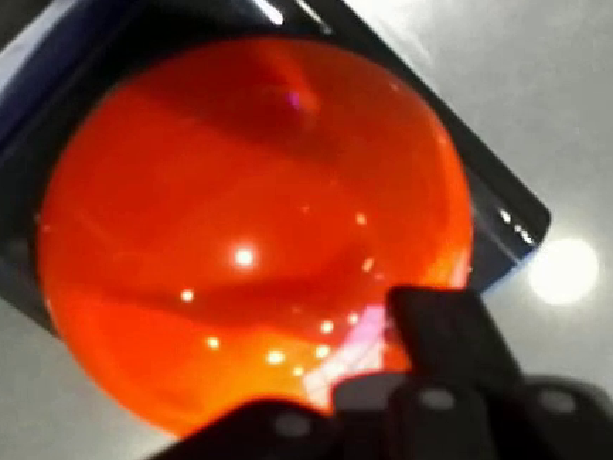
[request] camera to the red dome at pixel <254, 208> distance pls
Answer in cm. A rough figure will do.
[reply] 18 centimetres
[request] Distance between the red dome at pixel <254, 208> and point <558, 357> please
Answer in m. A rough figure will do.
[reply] 0.19 metres
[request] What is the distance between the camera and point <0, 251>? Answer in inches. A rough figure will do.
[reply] 8 inches
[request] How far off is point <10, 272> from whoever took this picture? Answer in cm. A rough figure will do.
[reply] 21 centimetres
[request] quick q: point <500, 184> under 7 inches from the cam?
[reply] Nope
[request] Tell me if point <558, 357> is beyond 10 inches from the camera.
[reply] Yep
